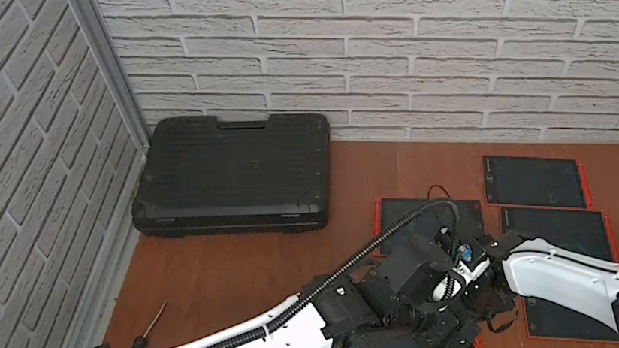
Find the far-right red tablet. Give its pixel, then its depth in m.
(536, 181), 1.161 m
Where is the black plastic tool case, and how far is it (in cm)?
(199, 174), 106.9 cm
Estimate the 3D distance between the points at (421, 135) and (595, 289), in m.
0.745
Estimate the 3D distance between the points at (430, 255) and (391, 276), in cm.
4.8
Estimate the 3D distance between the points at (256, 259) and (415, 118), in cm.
46.8
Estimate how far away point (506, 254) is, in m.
0.687
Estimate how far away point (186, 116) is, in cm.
120.6
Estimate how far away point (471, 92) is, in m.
1.170
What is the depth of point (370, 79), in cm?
115.0
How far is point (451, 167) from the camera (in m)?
1.193
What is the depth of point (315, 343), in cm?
51.0
